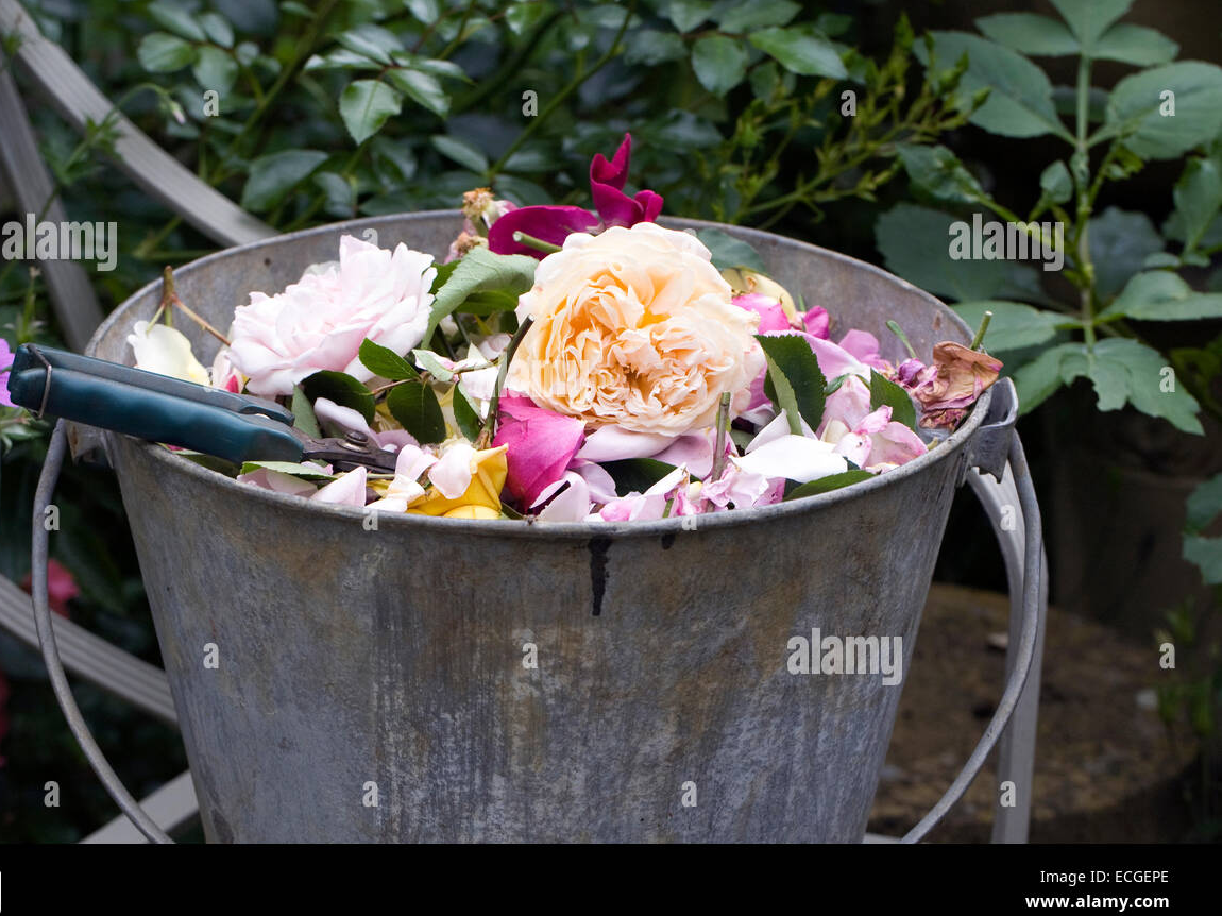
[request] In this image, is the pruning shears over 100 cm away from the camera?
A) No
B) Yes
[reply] A
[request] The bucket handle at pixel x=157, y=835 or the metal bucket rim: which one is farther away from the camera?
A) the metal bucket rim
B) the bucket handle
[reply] B
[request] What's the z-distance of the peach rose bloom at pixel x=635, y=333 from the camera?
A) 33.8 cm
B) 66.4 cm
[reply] B
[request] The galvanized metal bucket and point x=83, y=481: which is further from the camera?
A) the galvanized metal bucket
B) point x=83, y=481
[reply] B
